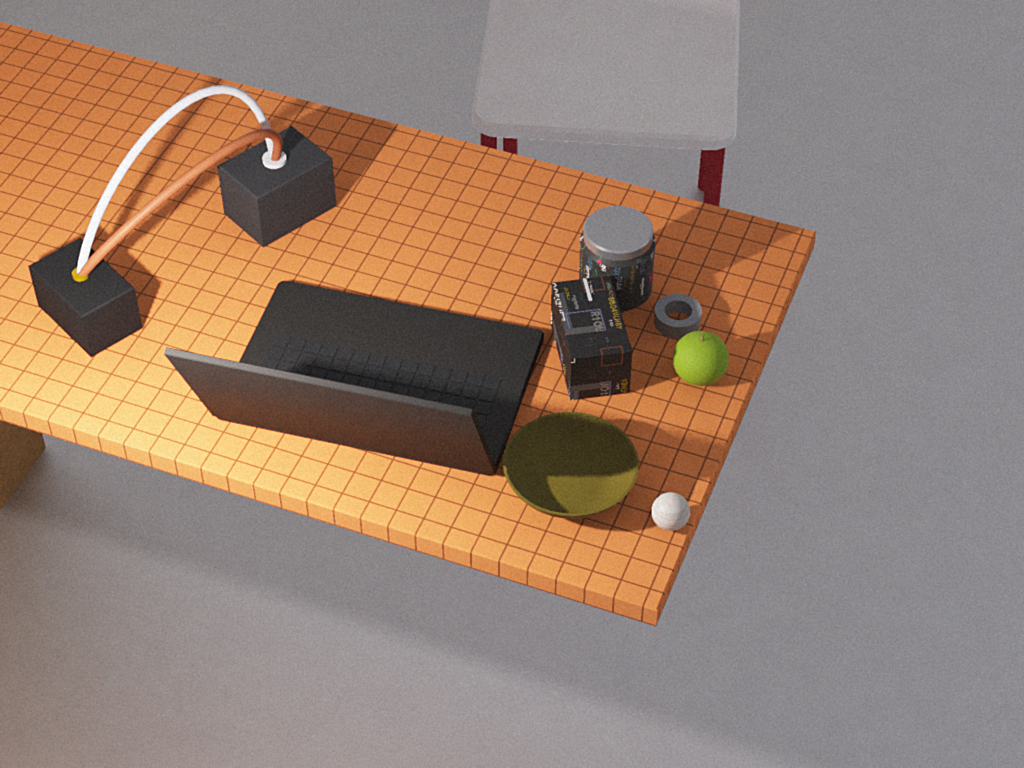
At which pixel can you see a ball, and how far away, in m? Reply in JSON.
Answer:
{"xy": [670, 511], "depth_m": 2.025}

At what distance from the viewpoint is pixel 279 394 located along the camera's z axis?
200.3cm

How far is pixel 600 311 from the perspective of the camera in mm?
2174

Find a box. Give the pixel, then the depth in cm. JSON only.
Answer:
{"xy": [590, 338], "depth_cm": 214.6}

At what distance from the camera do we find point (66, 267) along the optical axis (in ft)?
7.291

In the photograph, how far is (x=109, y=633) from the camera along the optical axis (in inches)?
122.55

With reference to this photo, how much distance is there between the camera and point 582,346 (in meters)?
2.138

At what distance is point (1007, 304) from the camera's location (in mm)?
3607

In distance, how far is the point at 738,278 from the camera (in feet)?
7.569

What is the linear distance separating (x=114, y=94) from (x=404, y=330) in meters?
0.585

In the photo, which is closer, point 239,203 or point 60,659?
point 239,203

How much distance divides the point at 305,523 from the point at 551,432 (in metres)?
1.221

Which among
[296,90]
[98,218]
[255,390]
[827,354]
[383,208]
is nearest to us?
[255,390]

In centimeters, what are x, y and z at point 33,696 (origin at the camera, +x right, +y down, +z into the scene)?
(-73.8, 48.2, 303.3)

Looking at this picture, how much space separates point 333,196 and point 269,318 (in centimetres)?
20.8

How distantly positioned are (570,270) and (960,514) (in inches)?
48.24

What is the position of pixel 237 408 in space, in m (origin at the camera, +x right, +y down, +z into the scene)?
(-0.293, 0.026, 2.095)

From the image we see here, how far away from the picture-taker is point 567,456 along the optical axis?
83.33 inches

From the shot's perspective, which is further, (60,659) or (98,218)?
(60,659)
